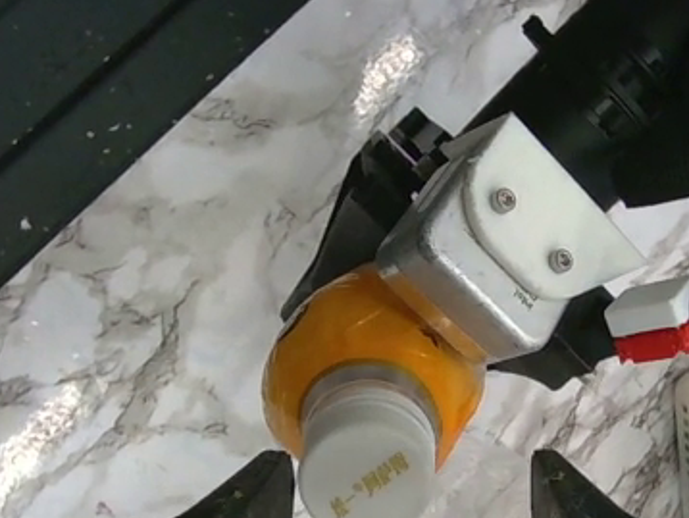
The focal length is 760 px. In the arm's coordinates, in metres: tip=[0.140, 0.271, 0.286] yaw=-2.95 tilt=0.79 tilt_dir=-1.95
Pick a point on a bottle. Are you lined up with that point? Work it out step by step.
Bottle: pixel (372, 395)
Spot straight below the gripper: (384, 452)
Offset right in the picture ≈ 0.003 m
Offset up in the picture ≈ 0.009 m
Picture right, in the arm's axes = (cos(yaw), sin(yaw)) = (cos(-2.95), sin(-2.95)) = (-0.982, -0.190)
Picture up, in the arm's axes = (-sin(yaw), cos(yaw)) = (0.190, -0.982)
Move = offset right × picture right + offset up × picture up = 0.003 × (-0.982, -0.190) + 0.009 × (0.190, -0.982) = (-0.001, -0.009) m
Goal = tip + move = (0.140, 0.271) + (-0.001, -0.009) = (0.139, 0.262) m
Length of the move = √((-0.001)² + (-0.009)²) = 0.009 m
Lined up (within 0.02 m)? 0.009 < 0.02, so yes
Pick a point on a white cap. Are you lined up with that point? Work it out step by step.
White cap: pixel (368, 438)
Spot straight below the gripper: (384, 452)
Offset right in the picture ≈ -0.003 m
Offset up in the picture ≈ 0.003 m
Picture right, in the arm's axes = (cos(yaw), sin(yaw)) = (cos(-2.95), sin(-2.95)) = (-0.982, -0.190)
Picture up, in the arm's axes = (-sin(yaw), cos(yaw)) = (0.190, -0.982)
Move = offset right × picture right + offset up × picture up = -0.003 × (-0.982, -0.190) + 0.003 × (0.190, -0.982) = (0.004, -0.002) m
Goal = tip + move = (0.140, 0.271) + (0.004, -0.002) = (0.144, 0.269) m
Length of the move = √(0.004² + (-0.002)²) = 0.004 m
Lined up (within 0.02 m)? 0.004 < 0.02, so yes
